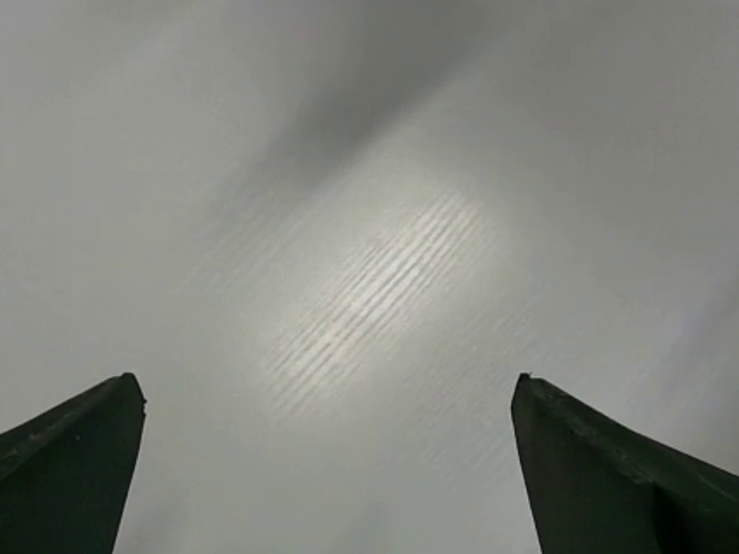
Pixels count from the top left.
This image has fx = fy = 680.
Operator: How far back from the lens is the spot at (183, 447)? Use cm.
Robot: 31.1 centimeters.
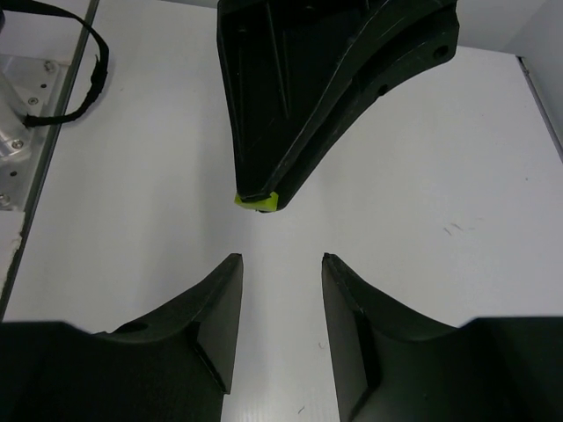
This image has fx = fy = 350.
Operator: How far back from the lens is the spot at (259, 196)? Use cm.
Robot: 14.0 centimeters.
